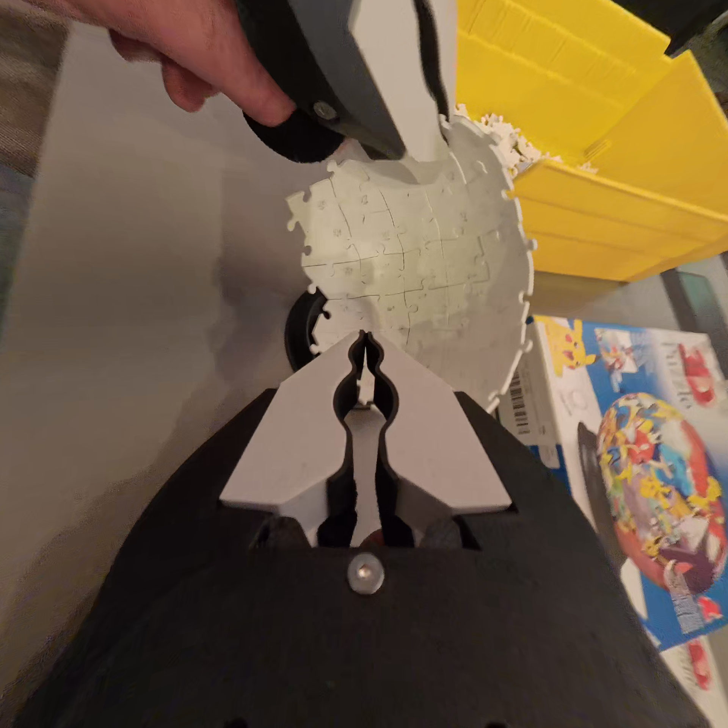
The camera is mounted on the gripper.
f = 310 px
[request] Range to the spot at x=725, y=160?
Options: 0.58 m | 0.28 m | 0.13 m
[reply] 0.28 m
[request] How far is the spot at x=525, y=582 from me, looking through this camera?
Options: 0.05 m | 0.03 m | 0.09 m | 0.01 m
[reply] 0.05 m
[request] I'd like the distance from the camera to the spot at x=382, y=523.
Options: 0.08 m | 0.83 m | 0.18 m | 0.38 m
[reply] 0.18 m
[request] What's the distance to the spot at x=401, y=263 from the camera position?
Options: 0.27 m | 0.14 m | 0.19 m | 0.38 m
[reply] 0.19 m
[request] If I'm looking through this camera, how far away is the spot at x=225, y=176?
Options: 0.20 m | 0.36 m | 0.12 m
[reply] 0.20 m
